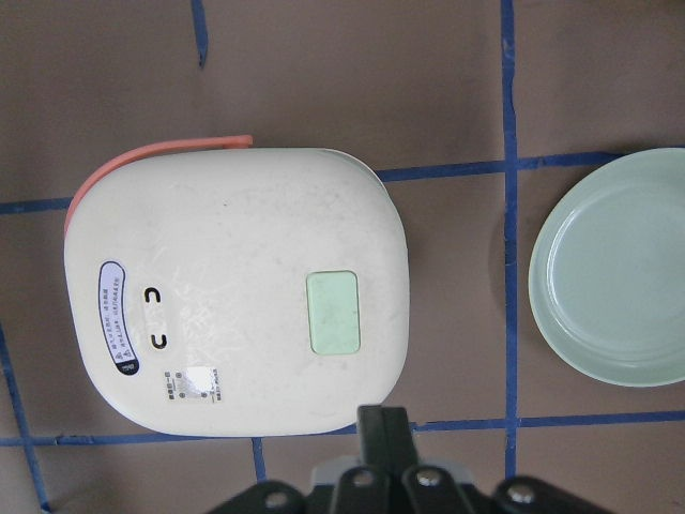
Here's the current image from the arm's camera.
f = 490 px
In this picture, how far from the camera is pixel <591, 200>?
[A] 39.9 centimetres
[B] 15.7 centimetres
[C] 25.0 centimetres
[A]
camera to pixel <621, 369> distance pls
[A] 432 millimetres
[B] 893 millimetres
[A]
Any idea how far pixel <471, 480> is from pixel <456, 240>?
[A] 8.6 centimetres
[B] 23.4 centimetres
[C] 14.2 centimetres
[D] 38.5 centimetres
[B]
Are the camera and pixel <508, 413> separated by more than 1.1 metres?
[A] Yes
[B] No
[B]
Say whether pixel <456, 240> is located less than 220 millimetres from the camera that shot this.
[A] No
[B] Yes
[A]
